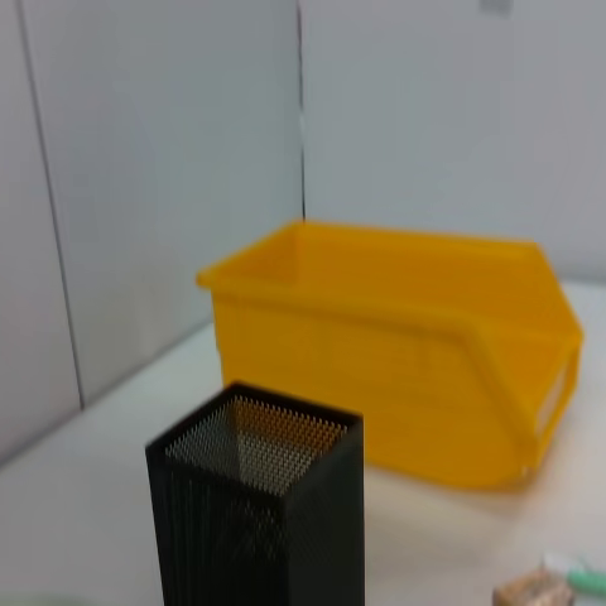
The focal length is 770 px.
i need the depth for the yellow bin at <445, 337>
The distance from the camera to the yellow bin at <445, 337> is 42 cm.
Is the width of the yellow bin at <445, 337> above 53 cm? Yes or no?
No
